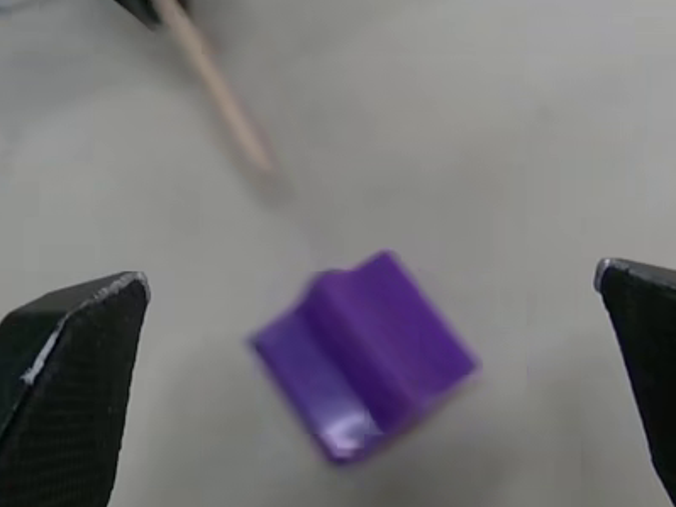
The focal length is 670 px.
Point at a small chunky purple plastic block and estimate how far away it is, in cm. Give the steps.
Pixel: (365, 355)
Opposite edges: (292, 404), (429, 301)
Apparent size = sqrt((429 - 292)**2 + (404 - 301)**2) = 171 px
Real size ~ 3.1 cm
Depth = focal length * real size / apparent size = 670 * 3.1 / 171 = 12.1 cm
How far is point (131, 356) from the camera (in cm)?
9.6
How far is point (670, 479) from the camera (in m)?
0.082
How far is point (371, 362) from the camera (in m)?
0.115
